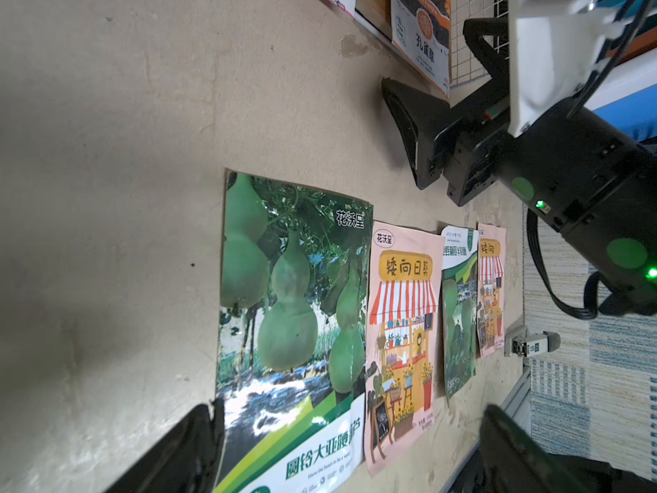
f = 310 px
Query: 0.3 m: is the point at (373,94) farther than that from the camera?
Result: No.
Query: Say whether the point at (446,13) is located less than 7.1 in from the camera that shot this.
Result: No.
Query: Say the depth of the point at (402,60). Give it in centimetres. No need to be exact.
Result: The camera is 26 cm from the point at (402,60).
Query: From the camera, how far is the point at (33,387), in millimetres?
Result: I'd estimate 104 mm.
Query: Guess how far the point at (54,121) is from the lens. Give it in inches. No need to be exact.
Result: It's about 4 in away.
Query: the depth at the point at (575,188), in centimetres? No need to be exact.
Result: Close to 16 cm.
